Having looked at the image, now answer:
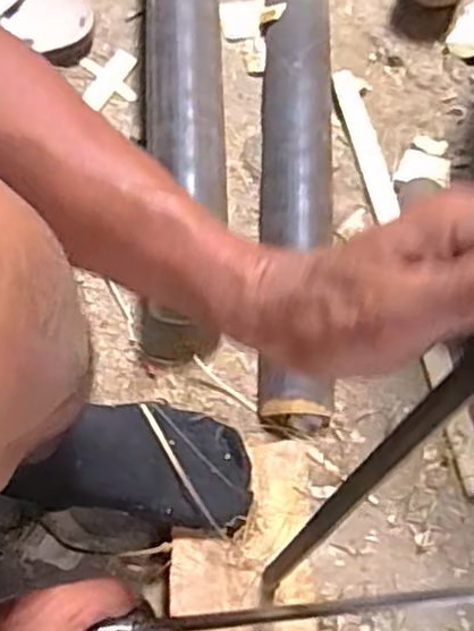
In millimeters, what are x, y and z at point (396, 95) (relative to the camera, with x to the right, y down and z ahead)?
(160, -220, 797)

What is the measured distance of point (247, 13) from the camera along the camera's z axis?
2.697ft

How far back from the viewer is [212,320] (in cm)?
31.7

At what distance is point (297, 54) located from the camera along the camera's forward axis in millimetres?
760

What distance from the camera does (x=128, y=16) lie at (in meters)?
0.811

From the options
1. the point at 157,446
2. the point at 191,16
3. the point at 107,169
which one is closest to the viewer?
the point at 107,169

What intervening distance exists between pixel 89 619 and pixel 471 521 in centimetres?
36.2

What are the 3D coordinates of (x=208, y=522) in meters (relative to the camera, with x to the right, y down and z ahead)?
(-0.022, 0.161, 0.574)

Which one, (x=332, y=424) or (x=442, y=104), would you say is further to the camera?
(x=442, y=104)

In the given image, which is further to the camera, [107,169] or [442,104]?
[442,104]

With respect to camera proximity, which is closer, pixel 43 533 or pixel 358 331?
pixel 358 331

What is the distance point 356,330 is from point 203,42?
0.537 m

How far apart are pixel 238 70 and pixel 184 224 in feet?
1.720

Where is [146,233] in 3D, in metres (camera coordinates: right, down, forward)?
(-0.038, -0.034, 0.323)

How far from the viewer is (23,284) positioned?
170 mm

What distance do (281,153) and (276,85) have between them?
0.067 meters

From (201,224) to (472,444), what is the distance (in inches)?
16.43

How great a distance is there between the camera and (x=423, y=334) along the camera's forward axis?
26.2cm

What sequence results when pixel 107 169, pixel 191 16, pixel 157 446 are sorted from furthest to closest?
pixel 191 16
pixel 157 446
pixel 107 169

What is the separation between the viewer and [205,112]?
28.05 inches

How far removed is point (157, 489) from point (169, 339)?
16.3 cm

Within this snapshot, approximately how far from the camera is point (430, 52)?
2.652 feet

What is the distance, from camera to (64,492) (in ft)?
1.783
